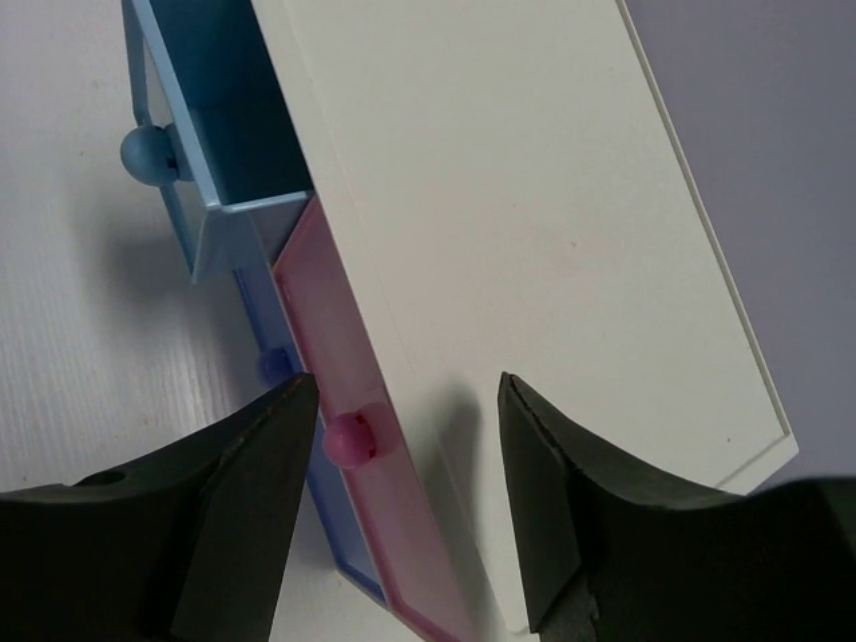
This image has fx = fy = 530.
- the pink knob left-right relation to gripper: left
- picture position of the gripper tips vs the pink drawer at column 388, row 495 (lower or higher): higher
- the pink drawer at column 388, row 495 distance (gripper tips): 0.051 m
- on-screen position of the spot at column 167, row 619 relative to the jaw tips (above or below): below
